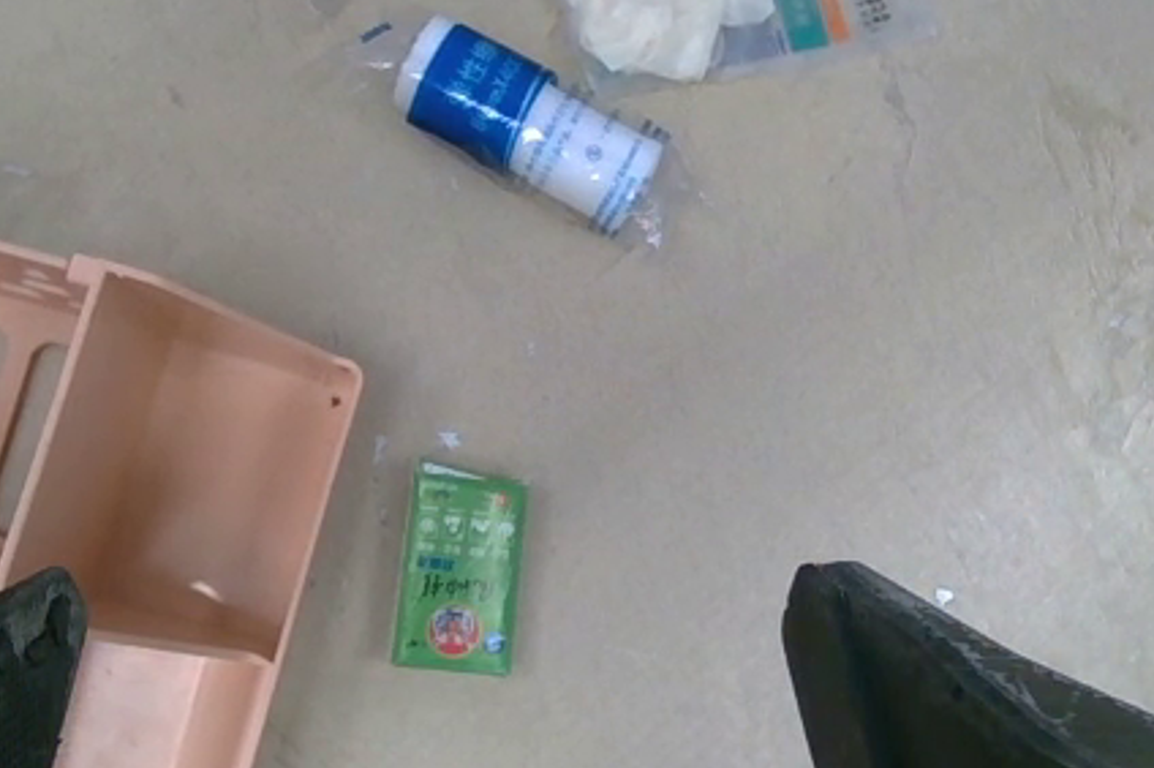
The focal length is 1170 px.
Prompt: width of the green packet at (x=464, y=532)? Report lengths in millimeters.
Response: approximately 33 mm

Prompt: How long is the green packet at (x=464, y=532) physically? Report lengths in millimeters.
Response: approximately 56 mm

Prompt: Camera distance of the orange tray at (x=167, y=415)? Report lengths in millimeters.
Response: approximately 347 mm

